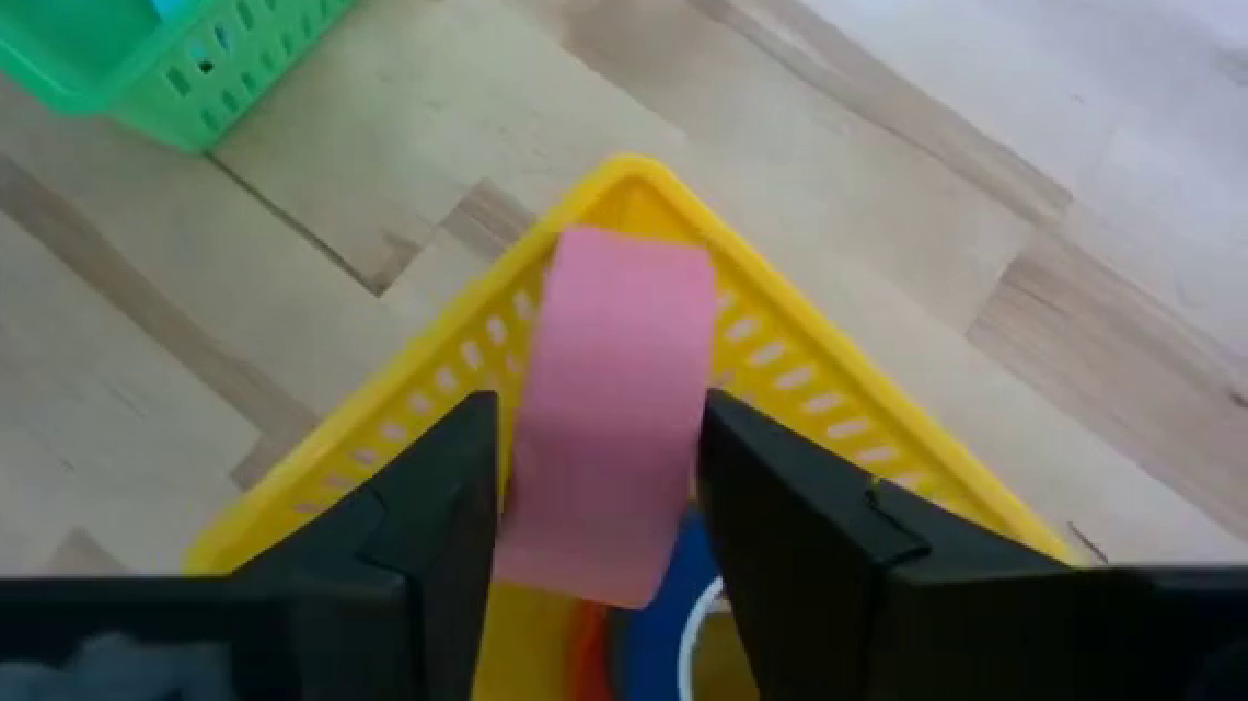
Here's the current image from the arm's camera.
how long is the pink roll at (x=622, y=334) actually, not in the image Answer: The maximum extent of the pink roll at (x=622, y=334) is roughly 53 millimeters.
